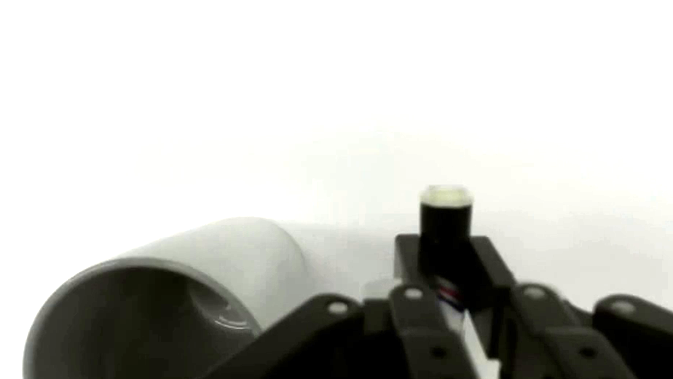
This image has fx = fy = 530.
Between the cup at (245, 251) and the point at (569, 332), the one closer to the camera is the point at (569, 332).
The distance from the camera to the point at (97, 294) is 210 mm.
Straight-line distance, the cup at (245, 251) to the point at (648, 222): 212 mm.
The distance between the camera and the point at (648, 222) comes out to 279 mm.
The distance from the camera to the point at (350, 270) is 293 mm.
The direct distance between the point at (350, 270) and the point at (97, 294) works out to 131 mm.
